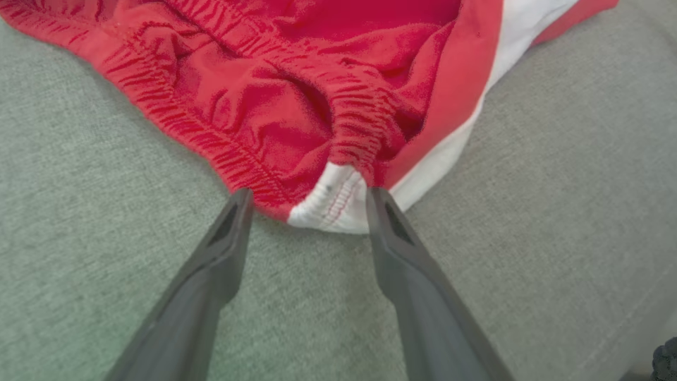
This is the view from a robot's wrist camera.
range delta the spot at 53,178 minus the spot at 178,287	37 millimetres
the spot at 84,307 depth estimate	95 millimetres
distance camera to the spot at 298,300	111 millimetres
the spot at 168,155 depth beyond the spot at 71,332	31 millimetres
camera range to the spot at 443,226	132 millimetres
point-to-point distance the spot at 178,287–the spot at 84,307	49 millimetres
